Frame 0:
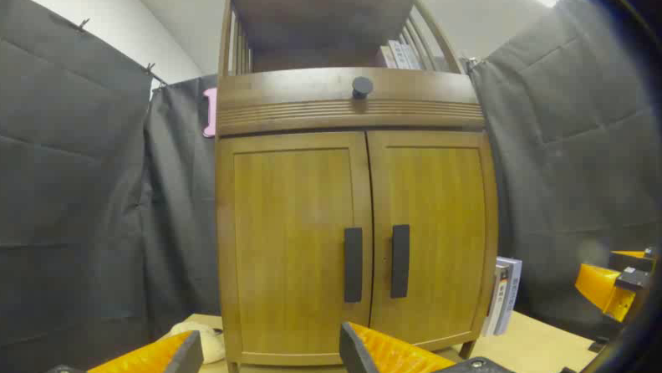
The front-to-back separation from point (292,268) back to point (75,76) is 10in.
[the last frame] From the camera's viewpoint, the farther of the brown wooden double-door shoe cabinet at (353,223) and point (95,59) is point (95,59).
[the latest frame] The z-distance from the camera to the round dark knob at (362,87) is 20in.
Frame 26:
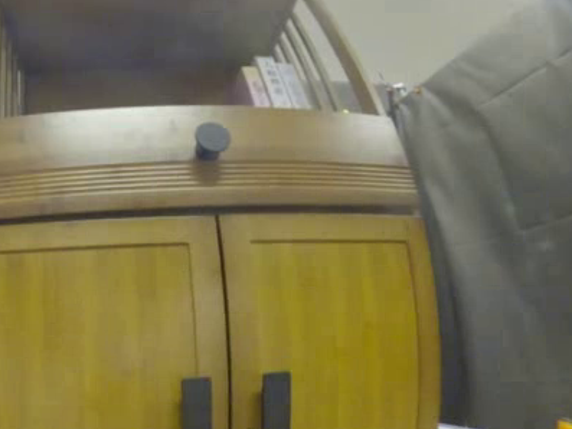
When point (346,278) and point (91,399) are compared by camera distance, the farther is point (346,278).
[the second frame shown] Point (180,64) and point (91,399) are 33in apart.
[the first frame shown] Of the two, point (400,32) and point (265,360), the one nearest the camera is point (265,360).
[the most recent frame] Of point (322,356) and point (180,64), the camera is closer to point (322,356).
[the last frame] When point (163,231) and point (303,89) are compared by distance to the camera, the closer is point (163,231).
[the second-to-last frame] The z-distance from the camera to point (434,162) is 22in.
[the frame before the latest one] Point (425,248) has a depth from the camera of 21in.
